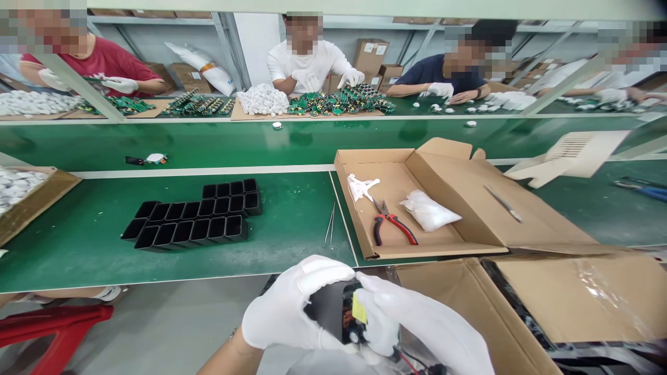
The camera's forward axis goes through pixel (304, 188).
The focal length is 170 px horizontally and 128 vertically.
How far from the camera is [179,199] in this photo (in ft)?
1.276

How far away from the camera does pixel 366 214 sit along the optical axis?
422 millimetres

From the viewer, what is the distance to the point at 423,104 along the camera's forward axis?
1.025 meters

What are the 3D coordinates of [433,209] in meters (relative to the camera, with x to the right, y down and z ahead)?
(0.296, 0.064, 0.379)

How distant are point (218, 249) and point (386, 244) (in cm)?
37.1

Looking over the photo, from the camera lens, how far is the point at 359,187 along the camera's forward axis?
18.44 inches

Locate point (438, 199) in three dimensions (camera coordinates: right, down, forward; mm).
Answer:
(366, 40, 452)

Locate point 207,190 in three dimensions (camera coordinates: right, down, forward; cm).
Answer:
(-23.9, 0.5, 40.7)

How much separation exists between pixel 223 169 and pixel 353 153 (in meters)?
0.449

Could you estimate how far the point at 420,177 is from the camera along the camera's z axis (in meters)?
0.499

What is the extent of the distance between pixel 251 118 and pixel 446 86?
1.053 metres

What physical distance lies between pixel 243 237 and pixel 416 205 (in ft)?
1.364

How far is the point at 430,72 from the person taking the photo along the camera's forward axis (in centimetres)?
95.5

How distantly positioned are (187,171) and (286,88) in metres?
0.768

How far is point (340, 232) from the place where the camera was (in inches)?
15.30

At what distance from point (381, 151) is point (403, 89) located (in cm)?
72.8

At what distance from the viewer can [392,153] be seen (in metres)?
0.597

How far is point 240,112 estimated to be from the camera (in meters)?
0.816
